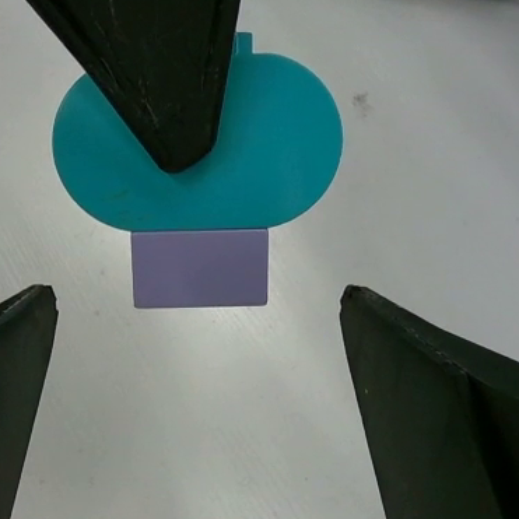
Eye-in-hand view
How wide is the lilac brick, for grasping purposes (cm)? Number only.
1.7
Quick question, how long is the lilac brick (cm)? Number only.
3.0
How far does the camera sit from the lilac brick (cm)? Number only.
12.3
